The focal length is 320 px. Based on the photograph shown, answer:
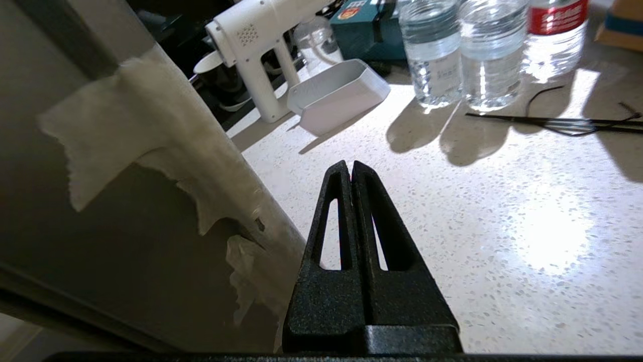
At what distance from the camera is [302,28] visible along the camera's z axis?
0.64 meters

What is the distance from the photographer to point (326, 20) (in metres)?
0.64

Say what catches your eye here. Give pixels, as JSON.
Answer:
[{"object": "white scoop", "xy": [336, 92]}, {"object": "open fridge door", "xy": [150, 201]}, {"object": "speckled countertop", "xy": [502, 225]}, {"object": "white spray gun", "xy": [256, 82]}]
